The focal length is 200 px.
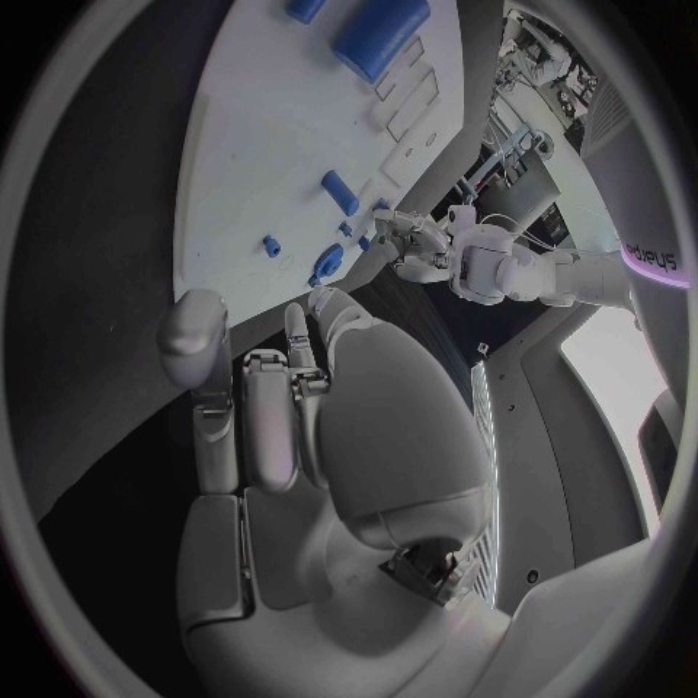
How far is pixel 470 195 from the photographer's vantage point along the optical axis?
3.515ft

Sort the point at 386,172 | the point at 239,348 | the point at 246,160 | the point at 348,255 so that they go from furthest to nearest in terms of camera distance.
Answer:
the point at 348,255, the point at 239,348, the point at 386,172, the point at 246,160

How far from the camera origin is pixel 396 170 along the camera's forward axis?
0.235 meters

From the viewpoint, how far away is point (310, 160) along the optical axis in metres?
0.127

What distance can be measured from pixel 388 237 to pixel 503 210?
1.434m

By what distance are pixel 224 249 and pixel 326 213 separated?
12.7 cm

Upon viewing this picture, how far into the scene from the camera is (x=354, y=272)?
54.7cm

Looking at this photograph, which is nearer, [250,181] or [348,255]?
[250,181]

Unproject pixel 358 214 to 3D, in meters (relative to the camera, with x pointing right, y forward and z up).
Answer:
(0.021, 0.270, 0.164)

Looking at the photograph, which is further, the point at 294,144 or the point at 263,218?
the point at 263,218

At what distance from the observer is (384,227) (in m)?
0.300

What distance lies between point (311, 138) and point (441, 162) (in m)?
0.386

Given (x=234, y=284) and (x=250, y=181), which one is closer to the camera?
(x=250, y=181)

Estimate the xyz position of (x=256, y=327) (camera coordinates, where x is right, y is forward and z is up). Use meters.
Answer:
(-0.158, 0.331, 0.031)

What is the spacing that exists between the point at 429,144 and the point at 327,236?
7.90 inches

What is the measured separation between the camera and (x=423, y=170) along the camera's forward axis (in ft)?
0.974

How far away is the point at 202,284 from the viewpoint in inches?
5.62

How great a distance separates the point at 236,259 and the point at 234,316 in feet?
0.346

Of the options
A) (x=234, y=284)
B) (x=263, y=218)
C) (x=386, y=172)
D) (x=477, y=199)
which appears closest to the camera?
(x=263, y=218)

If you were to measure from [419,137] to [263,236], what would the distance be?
9.03 inches

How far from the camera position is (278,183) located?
0.123 meters

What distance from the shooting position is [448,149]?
29.6cm

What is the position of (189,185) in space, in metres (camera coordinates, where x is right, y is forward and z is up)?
(-0.087, 0.074, 0.074)
